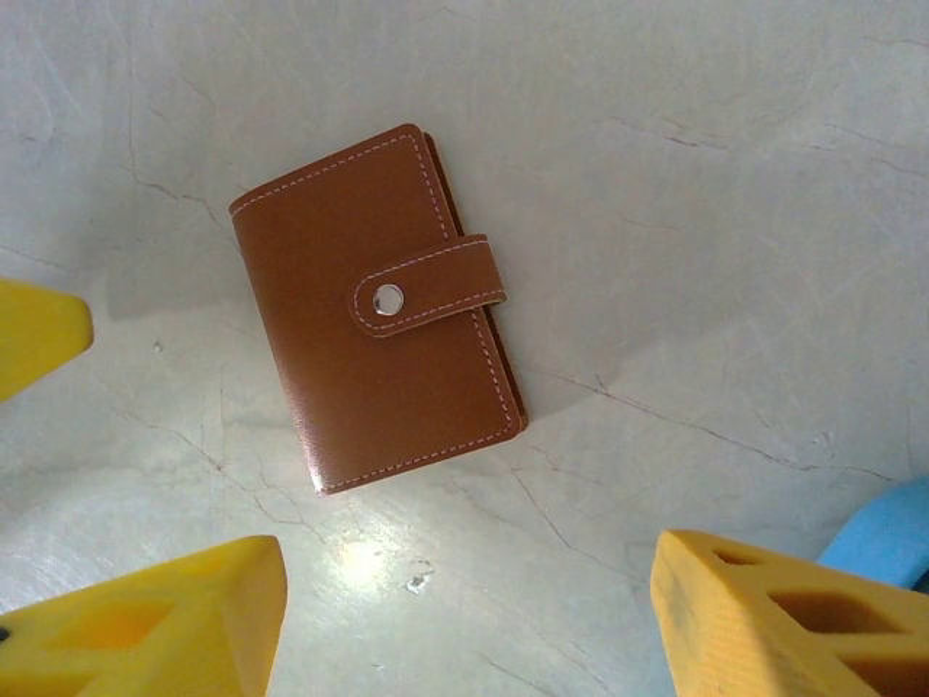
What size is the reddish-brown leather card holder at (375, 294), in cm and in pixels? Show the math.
Actual size ≈ 10.3 cm
Edges: (335, 154), (432, 461)
Size in the image = √((432 − 335)² + (461 − 154)²) = 322 px
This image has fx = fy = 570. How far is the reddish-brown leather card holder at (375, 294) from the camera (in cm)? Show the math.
Distance from the camera = focal length × actual size ÷ size in the image = 570 × 10.3 ÷ 322 = 18.2 cm
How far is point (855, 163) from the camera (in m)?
0.160
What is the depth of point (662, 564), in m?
0.090
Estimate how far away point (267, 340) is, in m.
0.213
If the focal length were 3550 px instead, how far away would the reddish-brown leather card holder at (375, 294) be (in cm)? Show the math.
Distance from the camera = focal length × actual size ÷ size in the image = 3550 × 10.3 ÷ 322 = 113.6 cm
